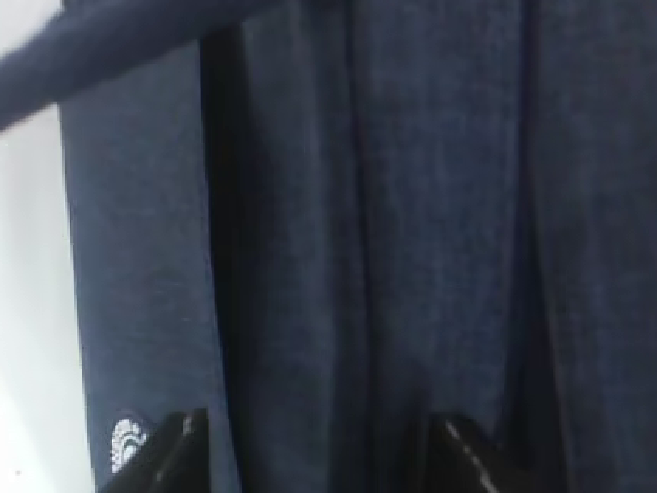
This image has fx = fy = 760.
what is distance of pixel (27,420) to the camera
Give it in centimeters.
26.9 cm.
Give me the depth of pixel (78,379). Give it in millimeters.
274 mm.
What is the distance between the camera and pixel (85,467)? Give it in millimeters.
276 mm.
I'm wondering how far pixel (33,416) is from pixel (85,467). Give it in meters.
0.027 m.
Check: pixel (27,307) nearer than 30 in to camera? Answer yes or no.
Yes.
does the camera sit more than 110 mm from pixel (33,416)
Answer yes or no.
Yes.
